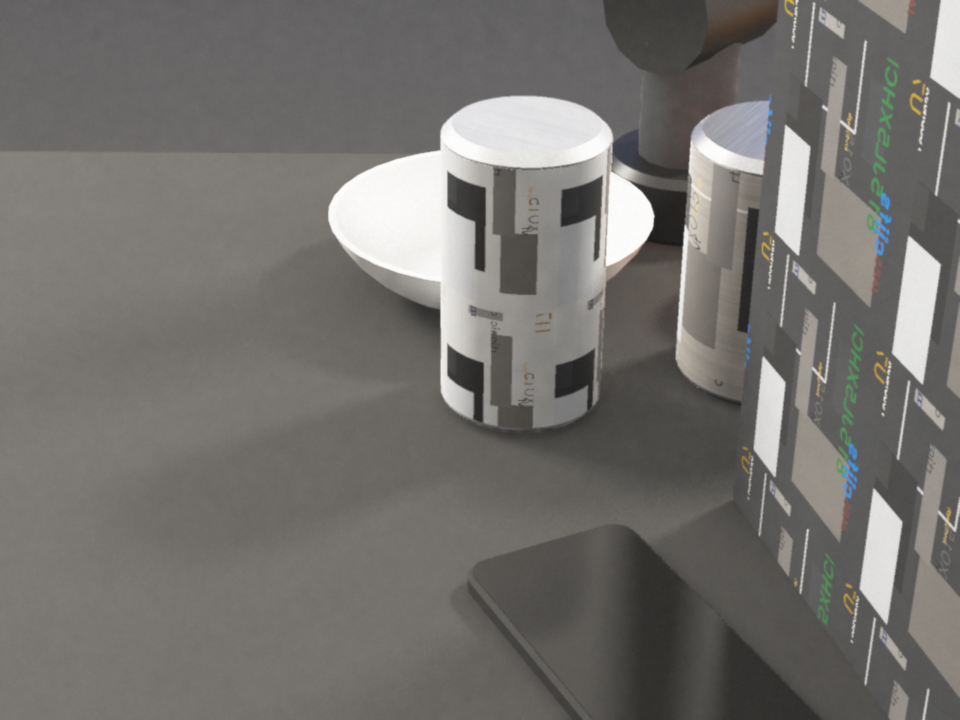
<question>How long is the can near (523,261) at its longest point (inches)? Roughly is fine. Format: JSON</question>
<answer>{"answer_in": 5}</answer>
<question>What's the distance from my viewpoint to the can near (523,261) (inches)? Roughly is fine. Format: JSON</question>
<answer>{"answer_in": 27}</answer>
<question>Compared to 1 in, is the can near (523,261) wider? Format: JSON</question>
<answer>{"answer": true}</answer>
